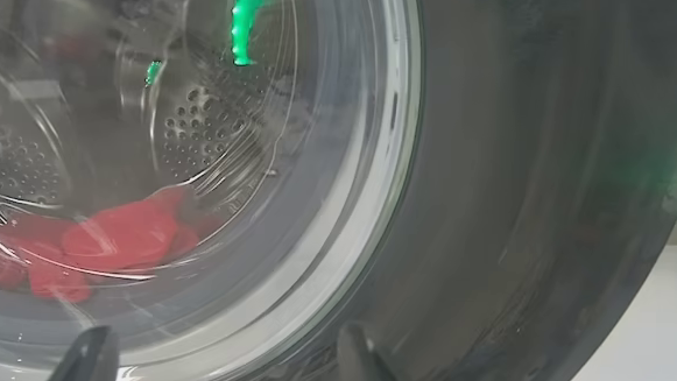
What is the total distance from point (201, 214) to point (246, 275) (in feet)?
0.184

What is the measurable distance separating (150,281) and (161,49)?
14.7cm

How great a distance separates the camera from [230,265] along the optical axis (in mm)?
349

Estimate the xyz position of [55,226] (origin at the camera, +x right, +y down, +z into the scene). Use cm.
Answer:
(-18.1, 2.2, 34.3)

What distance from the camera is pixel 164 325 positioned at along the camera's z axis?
1.082 feet

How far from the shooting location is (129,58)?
0.317 m

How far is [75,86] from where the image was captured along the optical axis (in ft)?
1.033

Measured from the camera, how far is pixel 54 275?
341mm

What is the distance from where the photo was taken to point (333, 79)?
311 millimetres

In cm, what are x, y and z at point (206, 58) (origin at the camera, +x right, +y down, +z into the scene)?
(-7.4, -7.5, 32.6)

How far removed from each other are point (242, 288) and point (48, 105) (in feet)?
0.516

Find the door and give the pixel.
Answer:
[529, 193]

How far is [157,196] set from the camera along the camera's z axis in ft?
1.185

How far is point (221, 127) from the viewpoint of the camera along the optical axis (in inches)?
13.61

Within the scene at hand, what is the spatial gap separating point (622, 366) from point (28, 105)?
99.3 centimetres
